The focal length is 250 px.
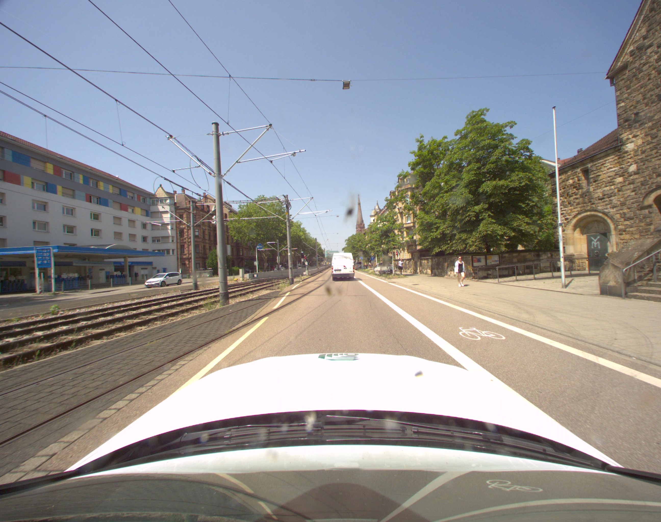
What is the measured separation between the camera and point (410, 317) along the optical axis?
6792 millimetres

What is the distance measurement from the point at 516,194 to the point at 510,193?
5.78ft

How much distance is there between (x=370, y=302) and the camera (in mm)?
9518

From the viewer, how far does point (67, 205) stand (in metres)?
37.7

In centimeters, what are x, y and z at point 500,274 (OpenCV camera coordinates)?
(1126, 98, 1679)

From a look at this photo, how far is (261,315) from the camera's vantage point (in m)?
7.55

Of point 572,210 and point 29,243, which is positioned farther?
point 29,243

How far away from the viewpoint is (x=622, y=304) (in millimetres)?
6973

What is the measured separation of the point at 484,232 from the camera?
48.5 feet

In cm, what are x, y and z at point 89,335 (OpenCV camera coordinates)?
(-691, 211, 696)

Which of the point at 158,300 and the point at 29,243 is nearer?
the point at 158,300

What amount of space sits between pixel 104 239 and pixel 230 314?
5163cm

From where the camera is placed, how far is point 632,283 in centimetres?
785

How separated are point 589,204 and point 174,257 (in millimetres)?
65156

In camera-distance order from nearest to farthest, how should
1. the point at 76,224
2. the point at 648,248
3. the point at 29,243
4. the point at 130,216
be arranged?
the point at 648,248 < the point at 29,243 < the point at 76,224 < the point at 130,216

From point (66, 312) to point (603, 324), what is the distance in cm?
1915

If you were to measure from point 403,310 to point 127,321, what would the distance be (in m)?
9.47

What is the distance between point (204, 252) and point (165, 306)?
5336cm

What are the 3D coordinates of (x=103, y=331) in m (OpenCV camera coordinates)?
(-6.82, 2.09, 7.30)

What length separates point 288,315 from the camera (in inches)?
292

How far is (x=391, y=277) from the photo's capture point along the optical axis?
23321 millimetres

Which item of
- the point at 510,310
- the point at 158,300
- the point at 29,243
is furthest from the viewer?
the point at 29,243

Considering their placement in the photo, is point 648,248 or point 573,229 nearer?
point 648,248
